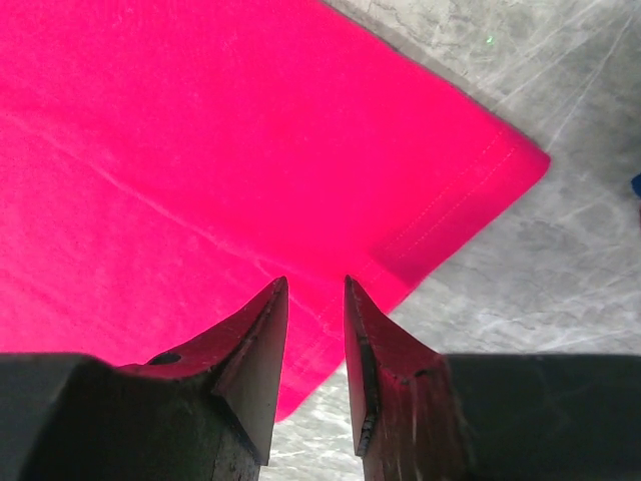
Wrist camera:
Distance the end effector must still advance to draw even with the red cloth at [198, 149] in centimeters?
5.7 centimetres
Left or right of the claw is the red cloth at [198, 149]?
Left
